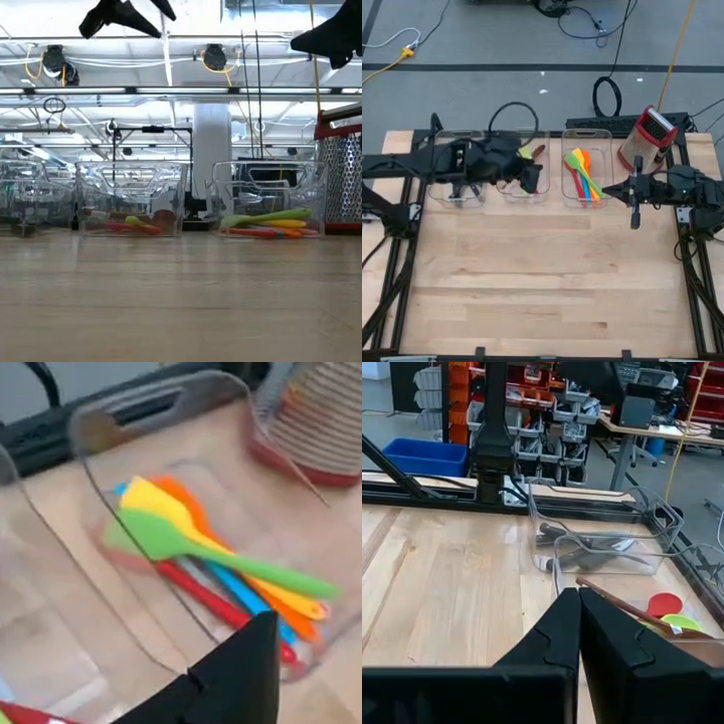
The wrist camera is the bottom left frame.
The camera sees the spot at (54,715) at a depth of 369 millimetres.
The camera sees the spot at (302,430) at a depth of 498 millimetres.
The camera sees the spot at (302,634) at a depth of 428 millimetres.
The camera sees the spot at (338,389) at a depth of 450 millimetres.
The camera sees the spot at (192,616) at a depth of 427 millimetres.
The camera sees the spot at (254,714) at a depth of 76 millimetres.
